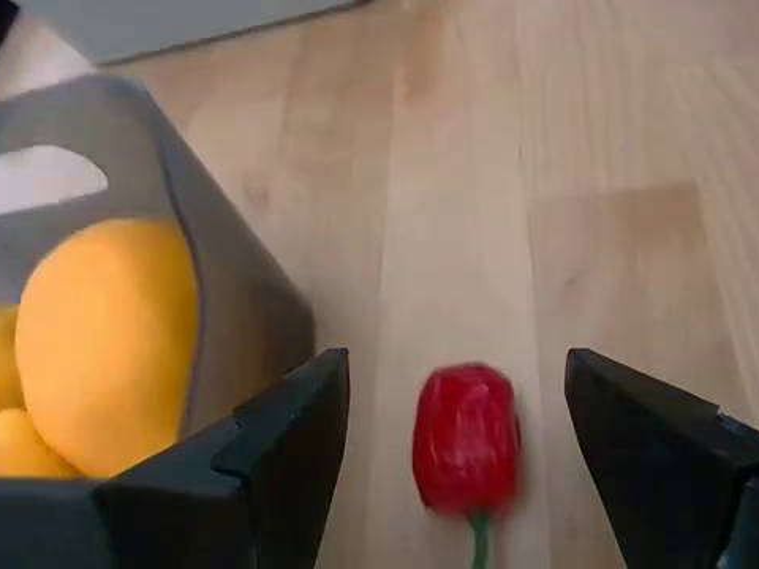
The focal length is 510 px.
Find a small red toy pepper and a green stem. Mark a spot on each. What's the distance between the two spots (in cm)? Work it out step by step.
Small red toy pepper: pixel (467, 437), depth ≈ 11.0 cm
Green stem: pixel (481, 516), depth ≈ 11.6 cm
Difference across the image ≈ 2.0 cm
Depth difference = 11.6 − 11.0 = 0.6 cm
Total distance = √(difference across the image² + depth difference²) = √(2.0² + 0.6²) = 2.1 cm
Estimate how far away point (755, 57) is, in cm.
15.8
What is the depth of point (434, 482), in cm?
10.9
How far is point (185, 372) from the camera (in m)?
0.109
